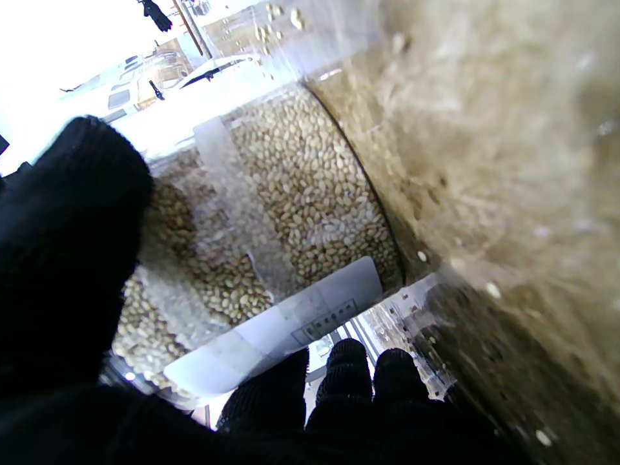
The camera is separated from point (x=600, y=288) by 3.5 cm.
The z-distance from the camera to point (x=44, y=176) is 6.5 cm.
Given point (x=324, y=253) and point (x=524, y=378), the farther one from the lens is point (x=324, y=253).
